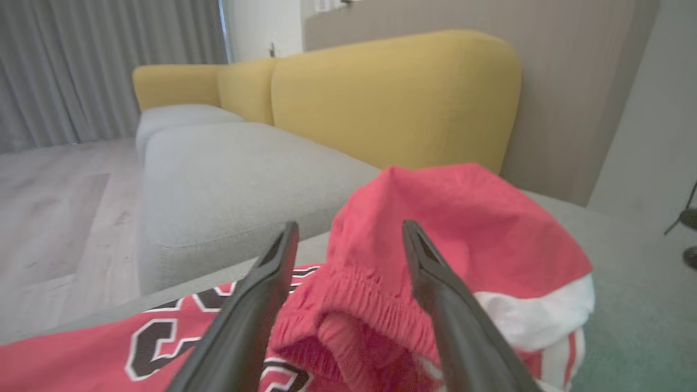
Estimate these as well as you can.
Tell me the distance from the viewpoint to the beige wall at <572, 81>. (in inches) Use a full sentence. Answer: From the viewpoint of this photo, the beige wall at <572, 81> is 25 in away.
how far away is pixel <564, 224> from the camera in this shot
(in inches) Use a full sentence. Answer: Pixel <564, 224> lies at roughly 15 in from the camera.
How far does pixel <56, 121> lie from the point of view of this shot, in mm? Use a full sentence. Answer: Pixel <56, 121> has a depth from the camera of 2317 mm.
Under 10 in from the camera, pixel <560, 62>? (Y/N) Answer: N
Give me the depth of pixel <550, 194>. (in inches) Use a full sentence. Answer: The camera is separated from pixel <550, 194> by 29 in.
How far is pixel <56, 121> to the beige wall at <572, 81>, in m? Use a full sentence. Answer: The 3D distance between pixel <56, 121> and the beige wall at <572, 81> comes to 3.71 m.
